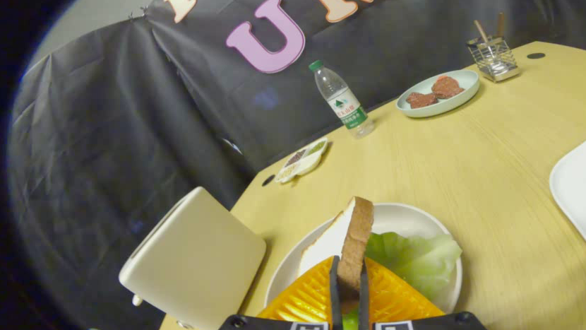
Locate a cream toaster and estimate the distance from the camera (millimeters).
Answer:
[195,261], 279 millimeters

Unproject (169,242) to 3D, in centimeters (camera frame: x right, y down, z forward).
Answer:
(-17.3, 11.3, 26.3)

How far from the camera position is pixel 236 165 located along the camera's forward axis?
112.0 centimetres

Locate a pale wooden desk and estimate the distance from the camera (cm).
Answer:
[493,189], 18.1 cm

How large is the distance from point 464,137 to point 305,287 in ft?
1.144

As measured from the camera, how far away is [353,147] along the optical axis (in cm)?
55.0

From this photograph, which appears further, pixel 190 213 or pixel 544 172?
pixel 190 213

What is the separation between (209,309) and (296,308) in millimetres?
264

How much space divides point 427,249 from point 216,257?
28.4cm

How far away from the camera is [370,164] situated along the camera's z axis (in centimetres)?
42.6

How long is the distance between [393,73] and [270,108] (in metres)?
0.547

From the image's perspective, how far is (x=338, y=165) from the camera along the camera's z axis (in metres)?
0.515

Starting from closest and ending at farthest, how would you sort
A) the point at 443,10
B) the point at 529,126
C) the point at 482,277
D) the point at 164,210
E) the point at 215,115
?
the point at 482,277
the point at 529,126
the point at 443,10
the point at 164,210
the point at 215,115

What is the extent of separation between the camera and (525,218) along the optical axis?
0.124 meters

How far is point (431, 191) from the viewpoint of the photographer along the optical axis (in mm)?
254

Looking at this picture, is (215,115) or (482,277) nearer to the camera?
(482,277)

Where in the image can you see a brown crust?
(350, 239)

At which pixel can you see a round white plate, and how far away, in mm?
(416, 218), 206 mm

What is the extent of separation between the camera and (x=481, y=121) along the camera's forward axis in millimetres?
292

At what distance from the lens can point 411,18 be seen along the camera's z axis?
569 mm

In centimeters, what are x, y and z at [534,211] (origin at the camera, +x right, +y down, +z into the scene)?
(21.6, 5.0, 12.0)

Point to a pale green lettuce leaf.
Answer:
(420,257)
